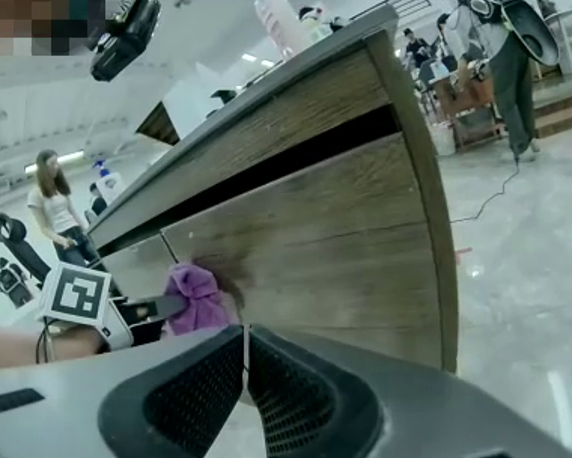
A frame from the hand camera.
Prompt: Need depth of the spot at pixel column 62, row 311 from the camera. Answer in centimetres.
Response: The estimated depth of the spot at pixel column 62, row 311 from the camera is 16.5 cm.

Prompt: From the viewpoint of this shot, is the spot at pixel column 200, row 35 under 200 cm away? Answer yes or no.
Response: no

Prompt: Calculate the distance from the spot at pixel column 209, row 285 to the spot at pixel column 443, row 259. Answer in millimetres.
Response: Straight-line distance, the spot at pixel column 209, row 285 to the spot at pixel column 443, row 259: 297 mm.

